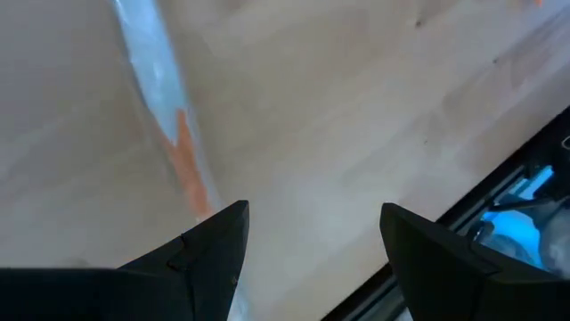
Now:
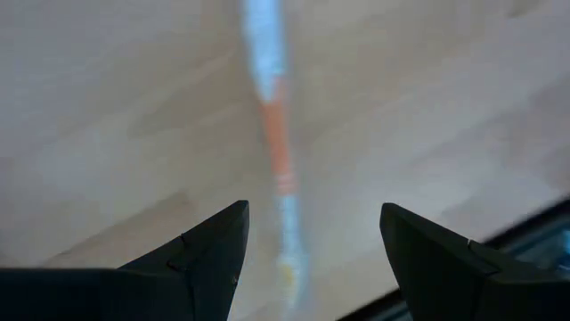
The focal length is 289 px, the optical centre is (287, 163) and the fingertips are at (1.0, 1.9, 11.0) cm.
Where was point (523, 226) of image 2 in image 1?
[454, 209]
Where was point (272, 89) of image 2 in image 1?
[178, 125]
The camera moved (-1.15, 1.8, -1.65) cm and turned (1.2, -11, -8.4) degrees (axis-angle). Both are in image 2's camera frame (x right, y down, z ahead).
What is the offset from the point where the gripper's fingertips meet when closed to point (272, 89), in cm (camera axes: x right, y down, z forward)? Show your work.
Match in image 1: (178, 125)
Lens distortion: small
Corrected for the turn = (178, 125) rotated by (-1.2, 11, 8.4) degrees = (244, 122)
Parallax in y = 122 - 89 = 33 px
Pixels from centre = 122 - 163 = -41 px
Depth = (focal length * move down - pixels from centre * move ahead) / parallax = (289 * 1.8 - (-41) * (-1.65)) / 33 = (520.2 - 67.65) / 33 = 452.55 / 33 = 13.7 cm
Right of the camera = (x - centre x) * depth / focal length = (272 - 287) * 13.7 / 289 = -0.7 cm
Down from the camera = (y - centre y) * depth / focal length = (89 - 163) * 13.7 / 289 = -3.5 cm
Offset = (right, down, depth) - fingertips = (-0.7, -3.5, 13.7) - (1.0, 1.9, 11.0) = (-1.7, -5.4, 2.7) cm
Between the fingers? no
